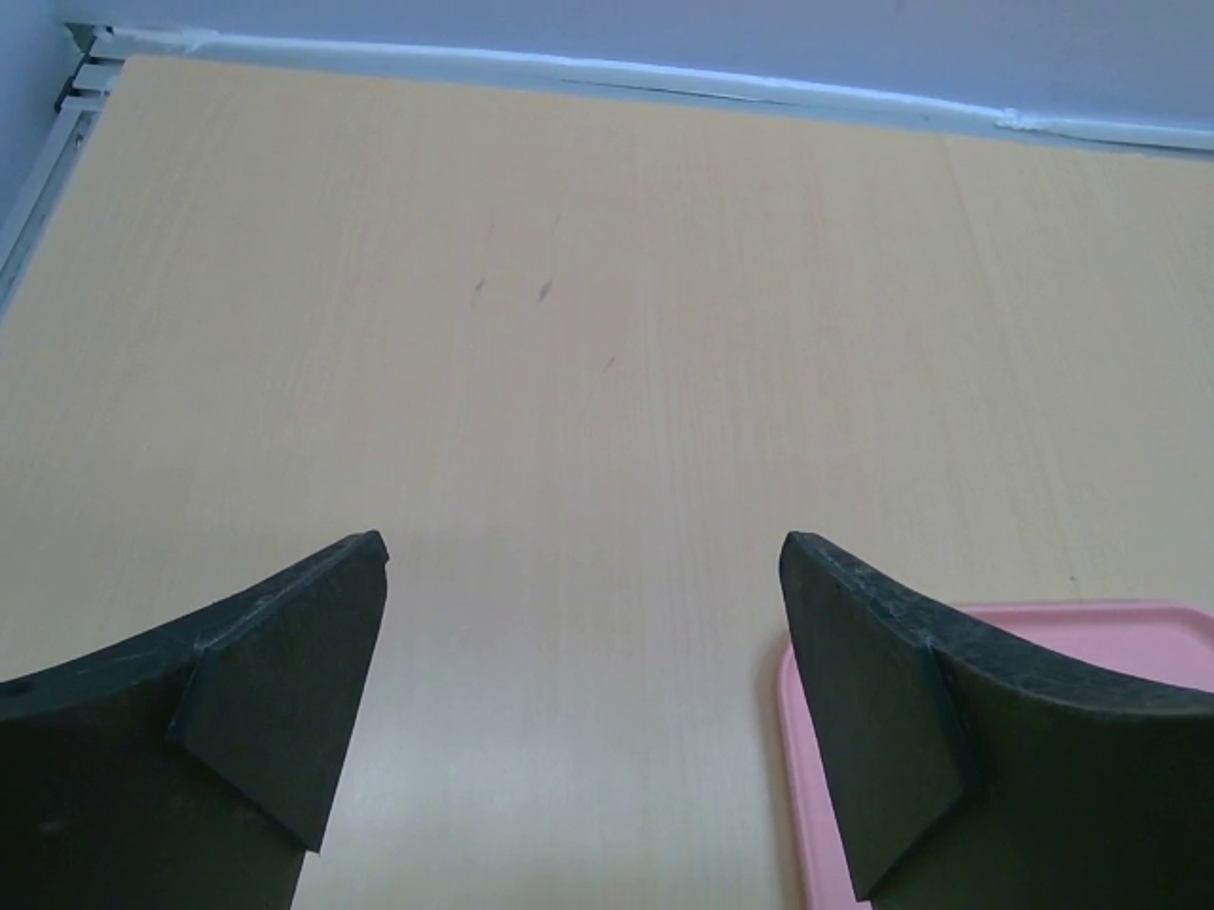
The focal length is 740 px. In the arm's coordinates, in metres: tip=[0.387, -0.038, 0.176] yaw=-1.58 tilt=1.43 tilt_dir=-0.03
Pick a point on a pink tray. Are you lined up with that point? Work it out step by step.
Pink tray: pixel (1161, 643)
Where the gripper would land if lowered vertically: (556, 718)
Offset right in the picture ~ 0.264 m
Offset up in the picture ~ 0.034 m
Picture right, in the arm's axes = (cos(yaw), sin(yaw)) = (cos(-1.58), sin(-1.58)) = (-0.009, -1.000)
Picture up, in the arm's axes = (-sin(yaw), cos(yaw)) = (1.000, -0.009)
Move = offset right * picture right + offset up * picture up = 0.264 * (-0.009, -1.000) + 0.034 * (1.000, -0.009) = (0.032, -0.264) m
Goal = tip + move = (0.387, -0.038) + (0.032, -0.264) = (0.419, -0.302) m
Length of the move = sqrt(0.032**2 + (-0.264)**2) = 0.266 m
Lined up (within 0.02 m)? 0.266 >= 0.02, so no
